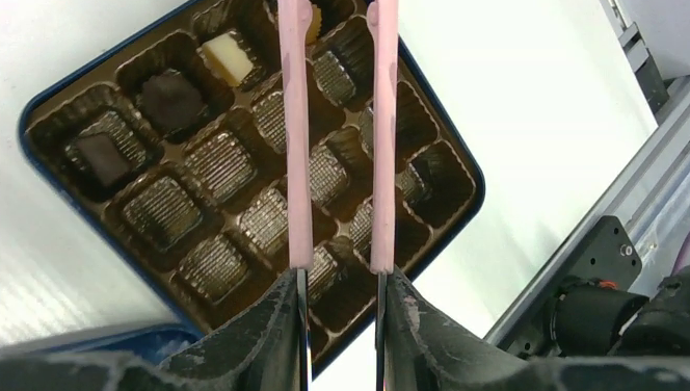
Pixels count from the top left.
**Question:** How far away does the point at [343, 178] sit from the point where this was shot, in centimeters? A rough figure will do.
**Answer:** 29 cm

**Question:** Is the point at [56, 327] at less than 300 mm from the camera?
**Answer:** yes

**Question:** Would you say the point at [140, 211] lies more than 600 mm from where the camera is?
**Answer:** no

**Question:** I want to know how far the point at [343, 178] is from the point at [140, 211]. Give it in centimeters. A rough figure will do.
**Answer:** 12 cm

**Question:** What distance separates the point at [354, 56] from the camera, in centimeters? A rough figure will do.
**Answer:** 28 cm

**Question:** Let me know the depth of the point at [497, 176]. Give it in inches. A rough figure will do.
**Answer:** 14 in

